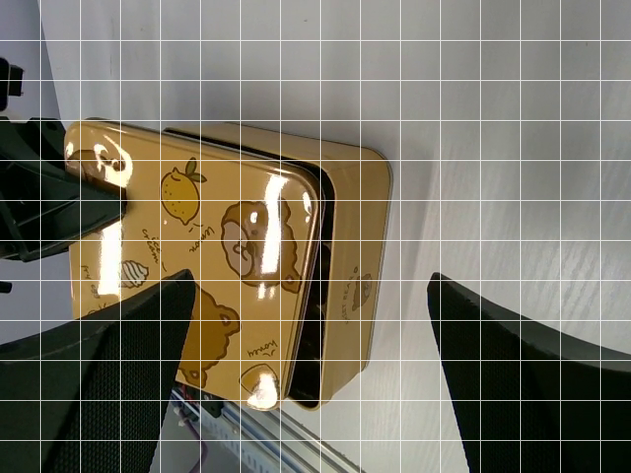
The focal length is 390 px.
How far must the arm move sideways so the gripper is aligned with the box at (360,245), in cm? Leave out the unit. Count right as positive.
+2.9
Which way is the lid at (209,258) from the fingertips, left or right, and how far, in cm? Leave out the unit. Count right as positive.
-6.5
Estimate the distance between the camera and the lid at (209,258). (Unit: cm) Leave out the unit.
24.4
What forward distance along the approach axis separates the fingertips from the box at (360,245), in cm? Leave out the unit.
6.5
